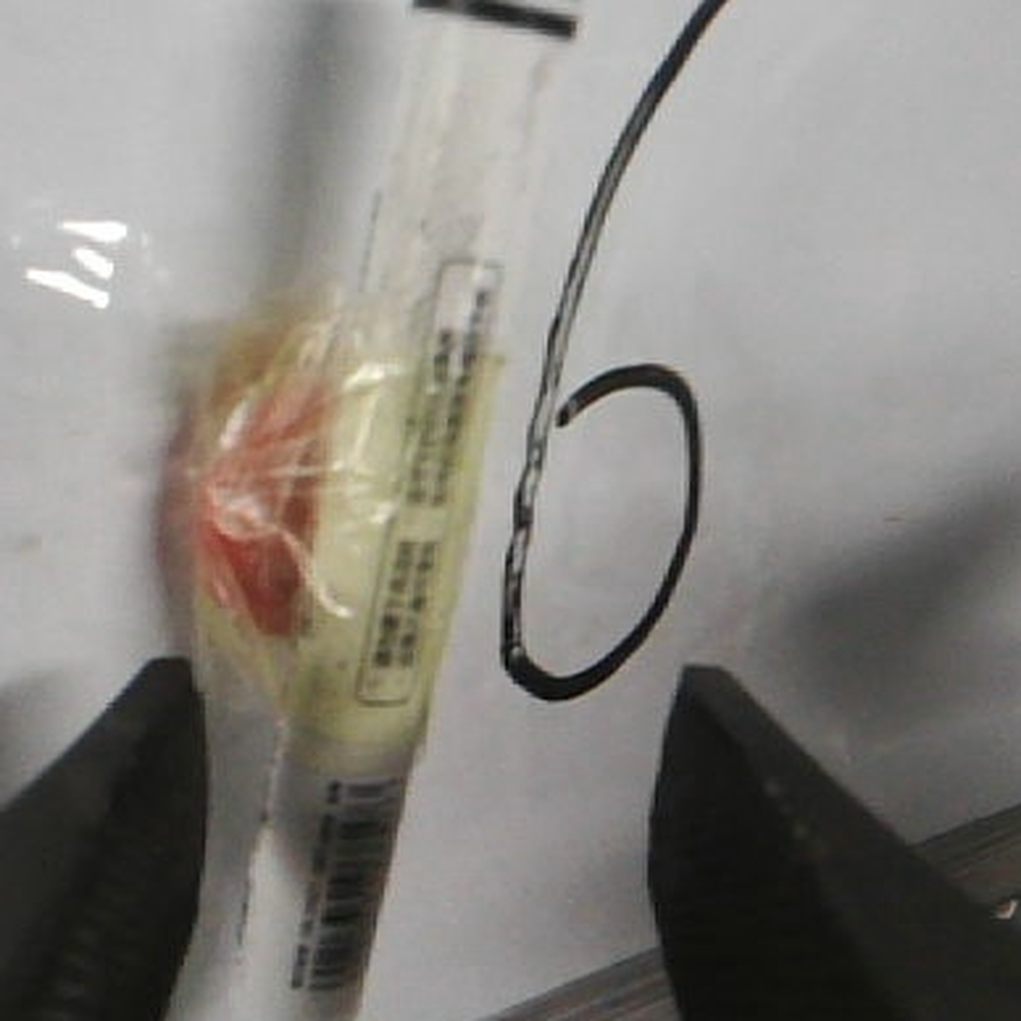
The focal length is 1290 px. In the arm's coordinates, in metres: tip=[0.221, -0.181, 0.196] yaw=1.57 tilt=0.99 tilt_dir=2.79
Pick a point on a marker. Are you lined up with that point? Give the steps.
Marker: at (403, 519)
Going straight down, the gripper lands at: (378, 784)
Offset right in the picture ~ -0.007 m
Offset up in the picture ~ 0.019 m
Picture right, in the arm's axes = (cos(yaw), sin(yaw)) = (cos(1.57), sin(1.57)) = (0.001, 1.000)
Picture up, in the arm's axes = (-sin(yaw), cos(yaw)) = (-1.000, 0.001)
Move = offset right * picture right + offset up * picture up = -0.007 * (0.001, 1.000) + 0.019 * (-1.000, 0.001) = (-0.019, -0.007) m
New position = tip + move = (0.221, -0.181) + (-0.019, -0.007) = (0.202, -0.188) m
Distance to move = sqrt((-0.019)**2 + (-0.007)**2) = 0.02025 m
Lined up (within 0.02 m)? 0.02025 >= 0.02, so no
